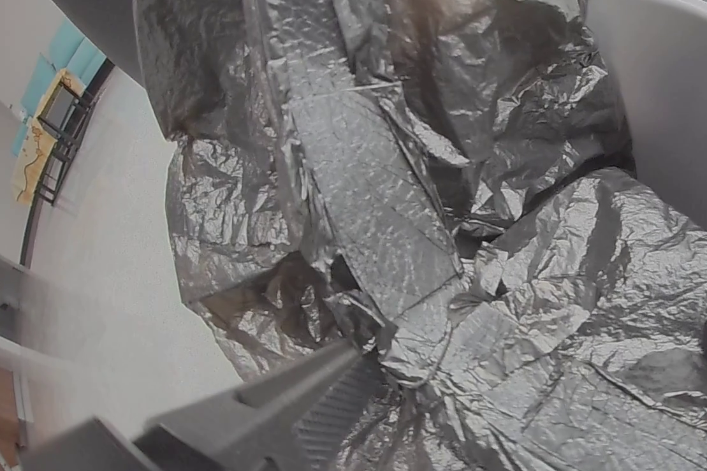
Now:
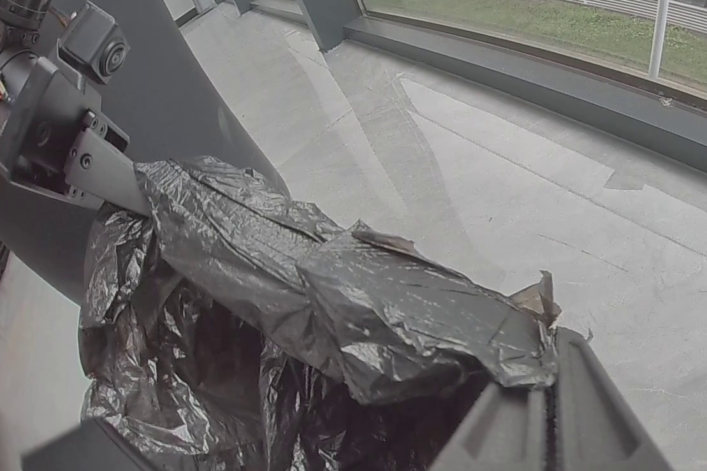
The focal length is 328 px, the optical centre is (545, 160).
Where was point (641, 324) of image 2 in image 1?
out of view
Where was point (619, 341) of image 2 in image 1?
out of view
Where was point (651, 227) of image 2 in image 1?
out of view
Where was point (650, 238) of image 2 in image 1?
out of view
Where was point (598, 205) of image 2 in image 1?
out of view
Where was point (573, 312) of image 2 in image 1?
out of view
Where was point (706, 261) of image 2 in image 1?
out of view
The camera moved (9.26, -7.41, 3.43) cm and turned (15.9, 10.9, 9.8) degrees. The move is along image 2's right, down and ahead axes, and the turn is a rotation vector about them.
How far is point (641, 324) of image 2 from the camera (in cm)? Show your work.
In image 1: out of view, so can't triangulate
Depth ≈ 29.7 cm
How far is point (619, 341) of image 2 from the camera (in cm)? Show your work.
In image 1: out of view, so can't triangulate
Depth ≈ 28.9 cm
